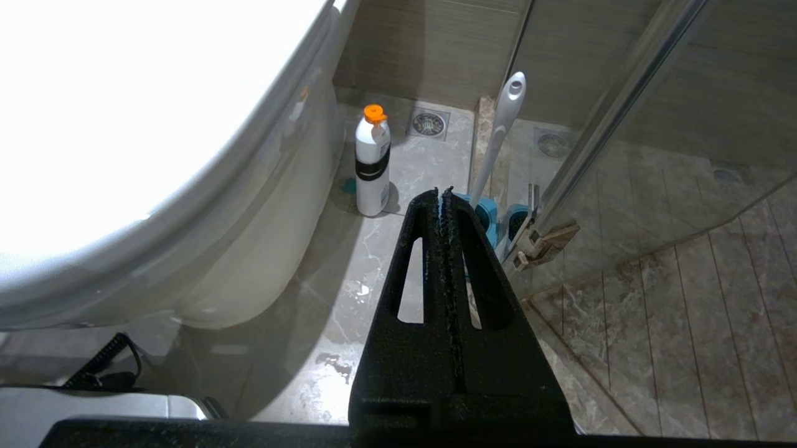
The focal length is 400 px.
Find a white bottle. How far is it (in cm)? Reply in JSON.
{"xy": [372, 165], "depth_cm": 65.2}
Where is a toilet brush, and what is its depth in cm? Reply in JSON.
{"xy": [501, 124], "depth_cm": 44.7}
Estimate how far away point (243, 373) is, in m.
0.646
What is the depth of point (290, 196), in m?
0.630
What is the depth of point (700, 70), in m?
0.265
